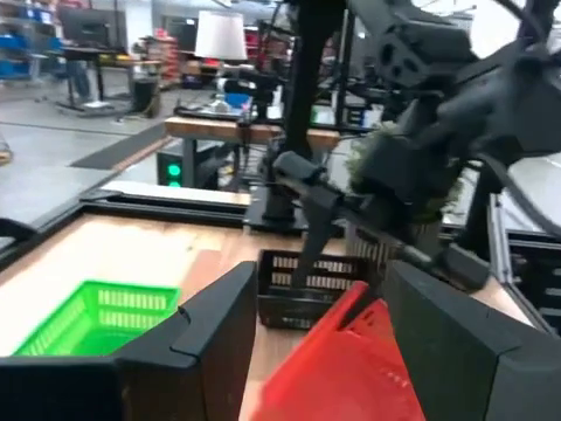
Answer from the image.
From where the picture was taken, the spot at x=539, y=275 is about 67.6cm away.
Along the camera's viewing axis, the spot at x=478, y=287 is 27.1cm out.
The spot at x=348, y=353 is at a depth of 41.0cm.
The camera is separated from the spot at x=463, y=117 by 27.3cm.
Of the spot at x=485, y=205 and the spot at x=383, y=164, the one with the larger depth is the spot at x=485, y=205.
